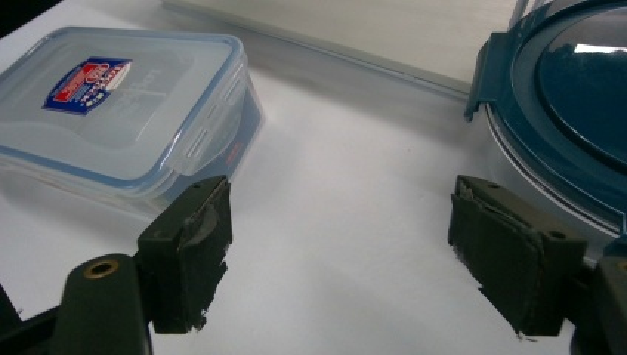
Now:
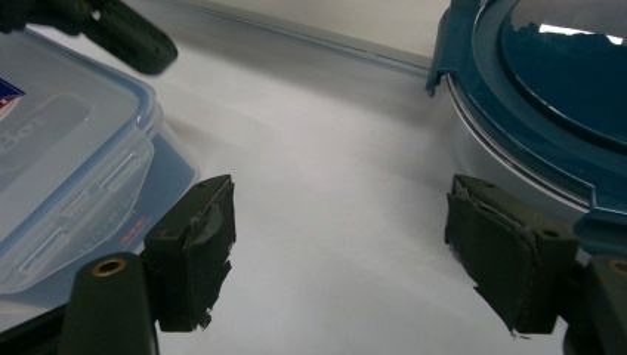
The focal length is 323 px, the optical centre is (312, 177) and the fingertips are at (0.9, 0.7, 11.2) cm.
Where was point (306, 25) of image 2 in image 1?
[352, 48]
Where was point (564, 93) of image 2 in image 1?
[597, 127]
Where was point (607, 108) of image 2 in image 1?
out of view
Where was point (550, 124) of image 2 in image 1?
[582, 154]
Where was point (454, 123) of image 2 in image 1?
[489, 146]
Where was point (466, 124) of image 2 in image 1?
[501, 148]
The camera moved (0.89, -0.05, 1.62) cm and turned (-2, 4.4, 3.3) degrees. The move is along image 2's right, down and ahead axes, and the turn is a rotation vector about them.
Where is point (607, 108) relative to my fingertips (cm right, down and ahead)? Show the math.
Match in image 1: out of view, so can't triangulate
Depth ≈ 11.3 cm
Right of the camera = (x - centre x) * depth / focal length = (607 - 312) * 11.3 / 323 = 10.3 cm
Down from the camera = (y - centre y) * depth / focal length = (108 - 177) * 11.3 / 323 = -2.4 cm
From the fingertips = (right, down, depth) - fingertips = (10.3, -2.4, 11.3) - (0.9, 0.7, 11.2) = (9.4, -3.1, 0.1) cm
Between the fingers? no
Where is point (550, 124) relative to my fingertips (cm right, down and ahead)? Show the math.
Match in image 1: (582, 154)
Lens distortion: small
Without the rotation = (582, 154) rotated by (2, -4.4, -3.3) degrees = (541, 130)
Disparity in x = 541 - 550 = -9 px, too small to triangulate
Depth ≈ 11.5 cm
Right of the camera = (x - centre x) * depth / focal length = (550 - 312) * 11.5 / 323 = 8.5 cm
Down from the camera = (y - centre y) * depth / focal length = (124 - 177) * 11.5 / 323 = -1.9 cm
From the fingertips = (right, down, depth) - fingertips = (8.5, -1.9, 11.5) - (0.9, 0.7, 11.2) = (7.6, -2.6, 0.3) cm
Between the fingers? no
